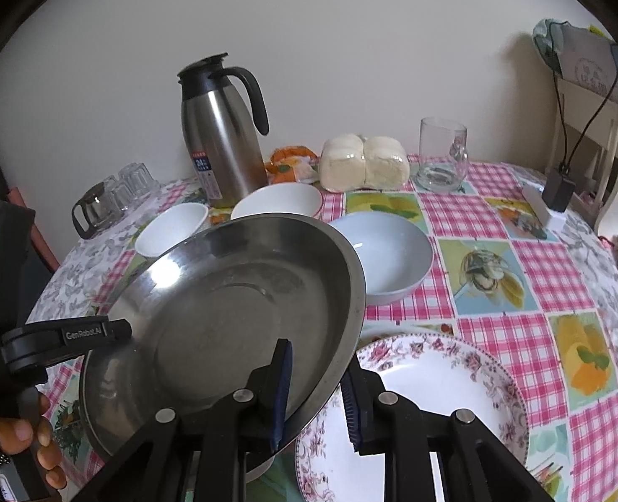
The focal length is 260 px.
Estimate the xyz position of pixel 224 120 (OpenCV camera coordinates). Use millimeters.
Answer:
(-136, -218, 369)

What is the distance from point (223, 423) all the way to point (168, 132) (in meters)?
0.724

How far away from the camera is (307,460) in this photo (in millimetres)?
135

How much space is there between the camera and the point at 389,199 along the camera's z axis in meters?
0.386

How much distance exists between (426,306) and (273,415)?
220 mm

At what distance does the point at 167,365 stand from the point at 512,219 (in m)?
0.486

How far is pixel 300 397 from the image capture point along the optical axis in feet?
0.381

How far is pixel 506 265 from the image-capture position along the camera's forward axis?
257 millimetres

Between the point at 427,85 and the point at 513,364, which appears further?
the point at 427,85

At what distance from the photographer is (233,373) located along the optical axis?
0.145 meters

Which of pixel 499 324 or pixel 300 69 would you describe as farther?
pixel 300 69

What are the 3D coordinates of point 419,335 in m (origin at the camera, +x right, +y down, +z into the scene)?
(0.090, 0.067, 0.188)

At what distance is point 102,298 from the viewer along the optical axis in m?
0.329

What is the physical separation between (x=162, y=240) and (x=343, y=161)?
1.000 ft

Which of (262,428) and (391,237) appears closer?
(262,428)

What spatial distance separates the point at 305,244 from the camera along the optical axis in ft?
0.632

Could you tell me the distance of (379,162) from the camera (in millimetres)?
375

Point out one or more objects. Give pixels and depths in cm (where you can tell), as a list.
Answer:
- chair (595,126)
- steel plate (223,316): 18.5 cm
- glass mug (443,155)
- floral plate (434,383): 17.5 cm
- steel thermos (223,132): 37.6 cm
- pale blue bowl (386,253): 27.6 cm
